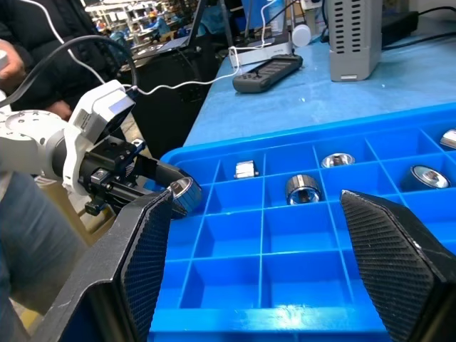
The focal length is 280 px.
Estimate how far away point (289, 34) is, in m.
0.93
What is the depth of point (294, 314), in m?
0.14
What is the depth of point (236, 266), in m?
0.21
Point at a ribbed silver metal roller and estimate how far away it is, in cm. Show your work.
Position in the image: (303, 188)
Edges: (285, 191), (318, 186)
Apparent size = √((318 - 285)² + (191 - 186)²) = 33 px
Actual size ≈ 3.0 cm
Depth = focal length · actual size / apparent size = 280 · 3.0 / 33 = 25.5 cm
